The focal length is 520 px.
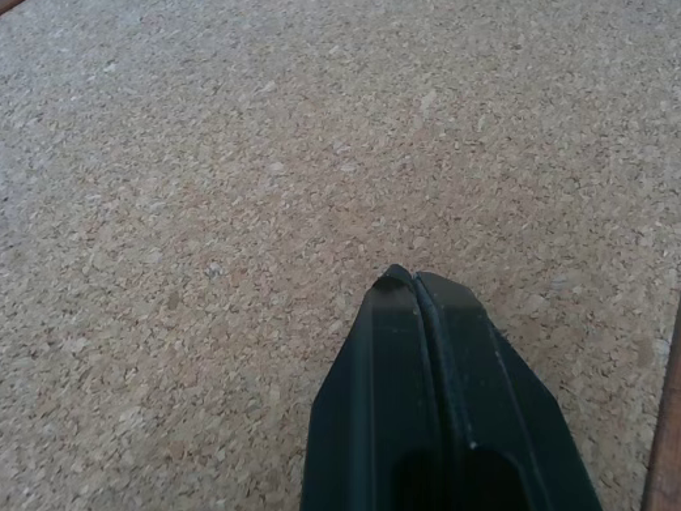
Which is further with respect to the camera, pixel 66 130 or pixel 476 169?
pixel 66 130

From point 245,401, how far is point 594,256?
78 mm

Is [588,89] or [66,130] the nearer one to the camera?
[588,89]

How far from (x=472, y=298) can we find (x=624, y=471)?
38mm

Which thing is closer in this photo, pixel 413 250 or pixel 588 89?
pixel 413 250

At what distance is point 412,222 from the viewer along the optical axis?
119mm

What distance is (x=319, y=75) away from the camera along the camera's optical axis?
159mm

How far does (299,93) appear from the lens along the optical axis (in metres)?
0.155

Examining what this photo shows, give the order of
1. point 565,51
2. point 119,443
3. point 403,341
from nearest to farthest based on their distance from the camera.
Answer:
point 403,341 → point 119,443 → point 565,51

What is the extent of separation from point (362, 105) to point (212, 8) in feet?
0.289

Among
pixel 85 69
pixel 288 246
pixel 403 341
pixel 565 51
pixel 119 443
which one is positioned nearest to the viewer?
pixel 403 341

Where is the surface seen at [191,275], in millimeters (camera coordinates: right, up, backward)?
(-34, -5, -121)

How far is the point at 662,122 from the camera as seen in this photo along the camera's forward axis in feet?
0.413

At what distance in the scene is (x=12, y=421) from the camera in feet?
0.350

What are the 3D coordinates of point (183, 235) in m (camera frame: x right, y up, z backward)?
(-0.038, 0.005, -0.129)

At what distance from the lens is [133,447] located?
9.9cm

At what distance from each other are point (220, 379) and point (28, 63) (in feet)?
0.514

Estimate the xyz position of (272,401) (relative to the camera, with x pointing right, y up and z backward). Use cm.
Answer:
(-1.3, -2.8, -10.0)

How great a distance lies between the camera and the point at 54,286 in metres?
0.126

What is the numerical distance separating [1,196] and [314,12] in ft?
0.378

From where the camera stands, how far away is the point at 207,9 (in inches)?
7.66

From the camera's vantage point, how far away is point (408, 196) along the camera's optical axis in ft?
0.408

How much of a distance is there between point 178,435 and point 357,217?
0.060 m
